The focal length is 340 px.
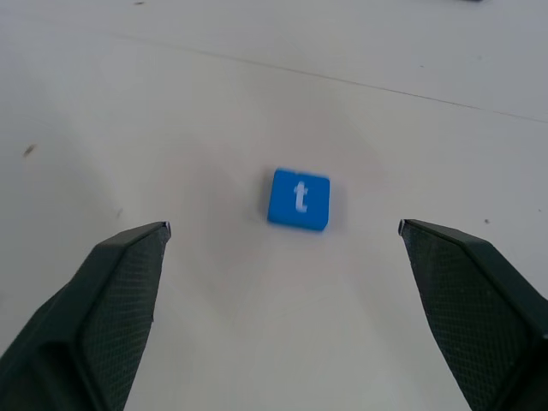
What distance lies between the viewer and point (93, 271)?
6.7 centimetres

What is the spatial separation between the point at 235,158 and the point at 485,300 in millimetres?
174

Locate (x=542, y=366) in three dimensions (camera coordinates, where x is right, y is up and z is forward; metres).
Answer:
(0.046, -0.027, 0.056)

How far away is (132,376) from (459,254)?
7.8 centimetres

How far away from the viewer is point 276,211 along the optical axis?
0.625 ft

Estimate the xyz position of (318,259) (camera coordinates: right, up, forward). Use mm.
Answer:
(29, -31, 192)

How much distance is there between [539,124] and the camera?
263mm

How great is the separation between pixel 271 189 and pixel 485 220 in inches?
5.37

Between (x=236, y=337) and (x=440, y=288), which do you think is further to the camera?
(x=236, y=337)

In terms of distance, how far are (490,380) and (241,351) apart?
117mm

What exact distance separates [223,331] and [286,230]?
67mm

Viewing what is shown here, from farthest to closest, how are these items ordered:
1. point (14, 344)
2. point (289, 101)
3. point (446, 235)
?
point (289, 101) > point (446, 235) > point (14, 344)

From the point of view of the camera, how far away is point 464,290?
2.83 inches

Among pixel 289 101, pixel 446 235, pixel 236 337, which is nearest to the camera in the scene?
pixel 446 235

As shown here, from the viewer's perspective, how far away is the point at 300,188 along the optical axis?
0.648ft

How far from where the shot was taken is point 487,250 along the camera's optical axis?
72mm

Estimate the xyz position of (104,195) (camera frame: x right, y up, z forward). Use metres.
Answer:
(-0.096, 0.006, 0.199)

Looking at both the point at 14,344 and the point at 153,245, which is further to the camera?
the point at 153,245

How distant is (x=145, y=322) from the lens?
0.271 feet

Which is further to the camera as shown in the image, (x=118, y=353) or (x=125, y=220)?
(x=125, y=220)

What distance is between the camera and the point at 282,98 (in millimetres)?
249

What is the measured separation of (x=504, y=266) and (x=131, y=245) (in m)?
0.08

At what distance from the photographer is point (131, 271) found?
0.07 meters
